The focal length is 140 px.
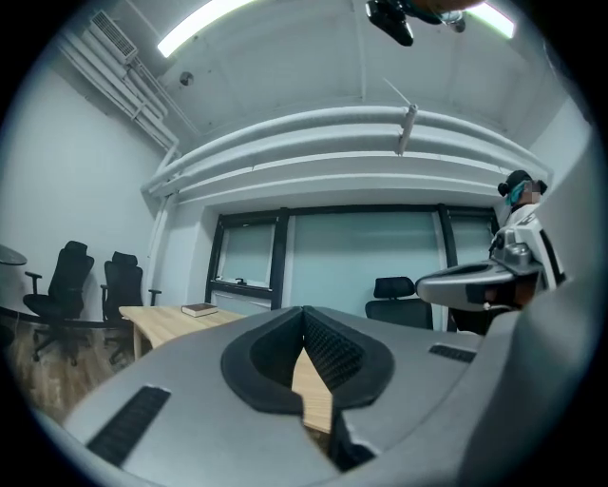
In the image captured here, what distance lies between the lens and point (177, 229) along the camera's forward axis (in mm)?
1558

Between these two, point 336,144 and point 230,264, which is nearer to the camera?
point 336,144

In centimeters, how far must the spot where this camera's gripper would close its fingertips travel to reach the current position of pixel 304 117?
104.7

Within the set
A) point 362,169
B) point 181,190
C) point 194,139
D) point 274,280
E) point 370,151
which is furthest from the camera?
point 194,139

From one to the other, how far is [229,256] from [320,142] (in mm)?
1571

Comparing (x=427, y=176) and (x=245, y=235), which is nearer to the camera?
(x=427, y=176)

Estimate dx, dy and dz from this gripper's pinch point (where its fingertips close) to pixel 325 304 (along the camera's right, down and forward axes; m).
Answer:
(0.197, 0.532, 1.142)

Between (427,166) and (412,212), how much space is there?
473 millimetres

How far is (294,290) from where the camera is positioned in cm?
136.0

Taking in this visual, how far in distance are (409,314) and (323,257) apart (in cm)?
87.8

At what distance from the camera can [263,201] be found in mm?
1384

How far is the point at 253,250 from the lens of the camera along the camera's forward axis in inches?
62.46

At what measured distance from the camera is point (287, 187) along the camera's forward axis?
4.163 feet

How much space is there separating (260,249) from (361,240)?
3.508ft

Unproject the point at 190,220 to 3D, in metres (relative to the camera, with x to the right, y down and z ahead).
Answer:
(-1.412, -0.268, 1.515)

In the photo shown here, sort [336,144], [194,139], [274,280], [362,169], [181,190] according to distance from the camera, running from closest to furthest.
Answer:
[336,144] < [362,169] < [274,280] < [181,190] < [194,139]

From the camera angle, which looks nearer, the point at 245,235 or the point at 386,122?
the point at 386,122

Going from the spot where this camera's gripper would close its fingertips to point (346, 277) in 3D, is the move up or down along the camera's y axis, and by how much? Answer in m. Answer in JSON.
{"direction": "down", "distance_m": 0.276}

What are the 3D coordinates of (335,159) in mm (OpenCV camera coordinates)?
(272, -689, 1087)

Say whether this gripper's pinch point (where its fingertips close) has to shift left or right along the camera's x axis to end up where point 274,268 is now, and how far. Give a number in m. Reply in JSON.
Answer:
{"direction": "left", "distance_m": 0.290}

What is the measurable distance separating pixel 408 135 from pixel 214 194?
1.98m

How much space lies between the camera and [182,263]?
4.451ft

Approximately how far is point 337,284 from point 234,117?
2.70m

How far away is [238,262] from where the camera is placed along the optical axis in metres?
1.60

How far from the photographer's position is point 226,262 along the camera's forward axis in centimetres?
165.2

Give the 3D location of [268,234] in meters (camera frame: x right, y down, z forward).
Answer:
(-0.393, -0.081, 1.585)

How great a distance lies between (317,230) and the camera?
1459 mm
